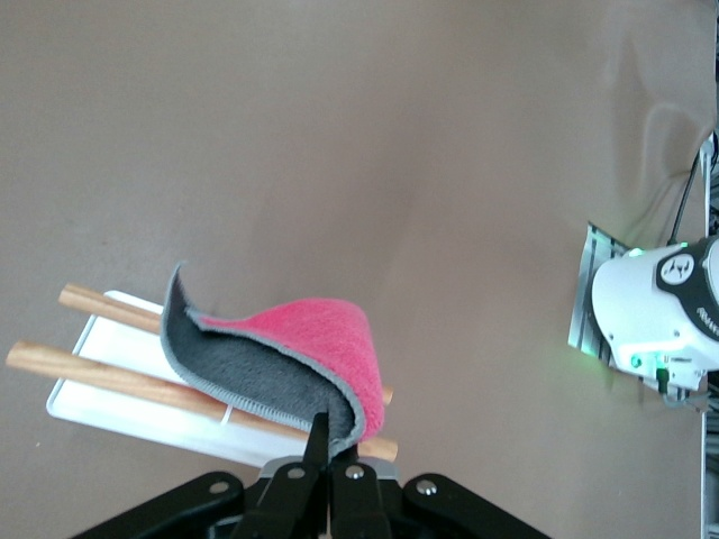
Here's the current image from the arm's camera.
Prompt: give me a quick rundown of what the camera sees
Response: A black gripper is at the bottom edge, next to a pink and grey cloth draped over a white rack with wooden rods. The rack sits on a plain brownish surface. On the right there's part of a white and dark grey machine with green lights, mounted by a metal rail.

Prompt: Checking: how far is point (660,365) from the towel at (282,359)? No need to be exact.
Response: Straight line: 58 centimetres.

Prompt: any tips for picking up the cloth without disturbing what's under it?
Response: Pinch a raised edge of the fabric and lift it straight up, keeping the fingers clear of the wooden rods.

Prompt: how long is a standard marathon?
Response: About 42.2 km

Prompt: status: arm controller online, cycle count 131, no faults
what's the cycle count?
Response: 131 cycles

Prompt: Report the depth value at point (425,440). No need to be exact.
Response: About 45 centimetres from the camera.

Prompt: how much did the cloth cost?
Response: Can't tell from a photo.

